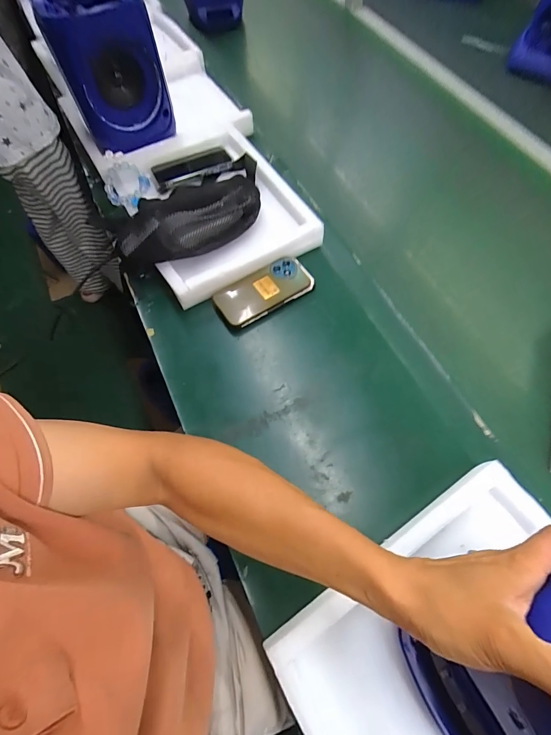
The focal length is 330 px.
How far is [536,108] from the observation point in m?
0.969

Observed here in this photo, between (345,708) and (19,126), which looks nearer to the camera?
(345,708)

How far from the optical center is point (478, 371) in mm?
611

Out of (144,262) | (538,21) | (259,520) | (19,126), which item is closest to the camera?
(259,520)

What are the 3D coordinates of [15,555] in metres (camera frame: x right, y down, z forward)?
(-0.157, 0.114, 0.203)

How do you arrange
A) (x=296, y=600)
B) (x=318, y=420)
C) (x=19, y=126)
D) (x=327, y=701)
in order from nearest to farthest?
(x=327, y=701) → (x=296, y=600) → (x=318, y=420) → (x=19, y=126)

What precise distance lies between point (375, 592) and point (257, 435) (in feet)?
0.907

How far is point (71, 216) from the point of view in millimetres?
960

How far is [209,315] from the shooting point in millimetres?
561

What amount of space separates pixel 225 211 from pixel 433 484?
21.56 inches

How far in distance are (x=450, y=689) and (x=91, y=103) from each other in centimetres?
96.2

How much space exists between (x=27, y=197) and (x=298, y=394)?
1.067 meters

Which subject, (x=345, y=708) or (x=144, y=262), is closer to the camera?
(x=345, y=708)

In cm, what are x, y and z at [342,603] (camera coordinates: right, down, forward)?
(7.3, 25.7, 36.4)

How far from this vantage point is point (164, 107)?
0.634m

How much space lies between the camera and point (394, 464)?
1.559 ft

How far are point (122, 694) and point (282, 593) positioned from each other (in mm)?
225

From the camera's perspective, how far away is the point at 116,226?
64.1cm

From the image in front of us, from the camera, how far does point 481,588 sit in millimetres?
208

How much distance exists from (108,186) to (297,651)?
0.801m

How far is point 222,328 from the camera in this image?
0.549 metres

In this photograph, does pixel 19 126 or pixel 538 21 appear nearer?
pixel 19 126

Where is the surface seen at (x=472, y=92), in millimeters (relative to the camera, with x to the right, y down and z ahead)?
(576, -802, 978)
